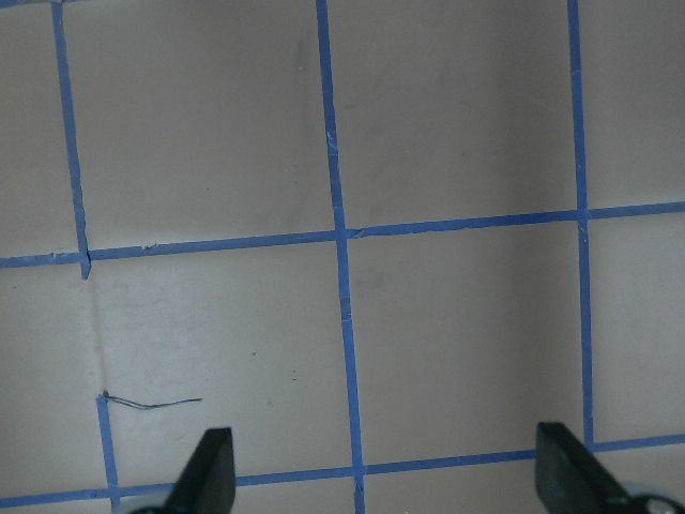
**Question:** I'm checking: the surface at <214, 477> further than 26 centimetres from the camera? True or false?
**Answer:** false

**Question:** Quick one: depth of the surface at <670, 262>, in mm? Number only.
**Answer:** 497

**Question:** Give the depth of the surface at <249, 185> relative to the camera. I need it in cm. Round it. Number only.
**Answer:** 48

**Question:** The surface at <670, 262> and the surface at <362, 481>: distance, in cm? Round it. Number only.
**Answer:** 38

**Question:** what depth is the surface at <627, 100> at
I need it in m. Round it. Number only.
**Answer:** 0.48

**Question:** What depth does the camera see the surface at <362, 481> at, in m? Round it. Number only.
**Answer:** 0.51

